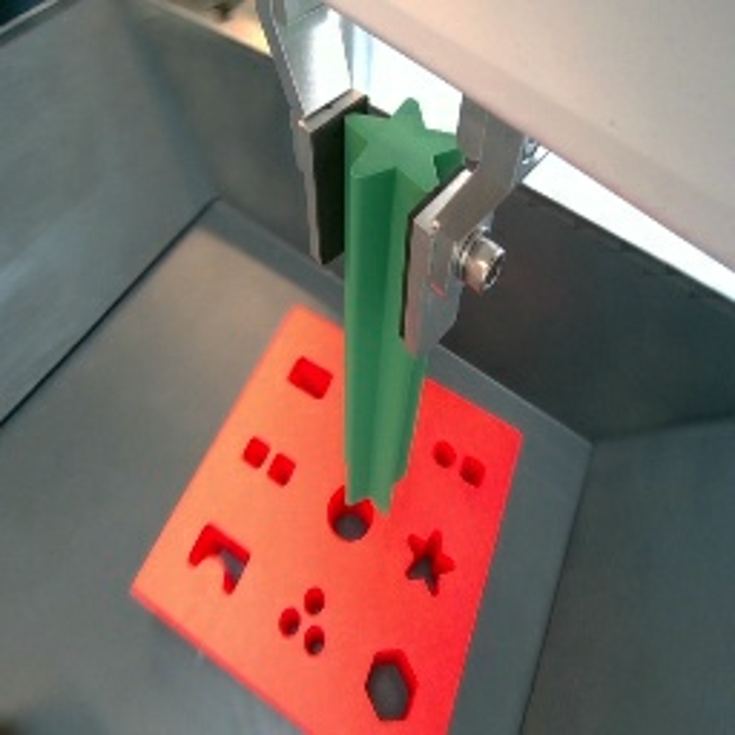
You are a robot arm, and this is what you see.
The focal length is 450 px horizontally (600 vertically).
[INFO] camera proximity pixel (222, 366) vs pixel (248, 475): Pixel (248, 475).
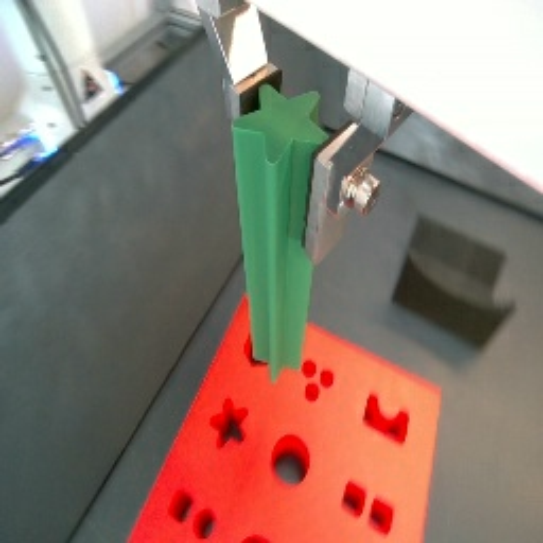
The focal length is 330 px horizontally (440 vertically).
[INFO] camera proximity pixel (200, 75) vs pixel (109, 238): Pixel (109, 238).
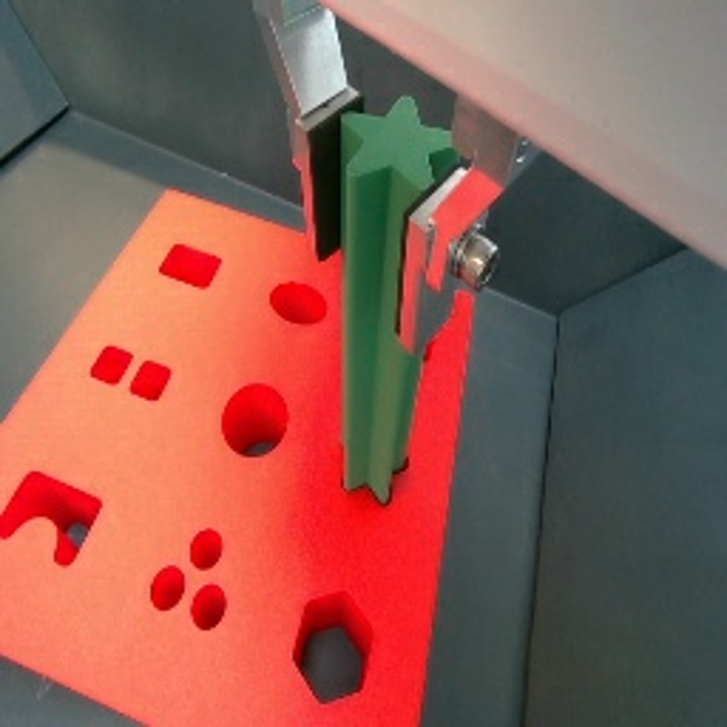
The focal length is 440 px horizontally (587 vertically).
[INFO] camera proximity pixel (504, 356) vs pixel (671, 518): Pixel (671, 518).
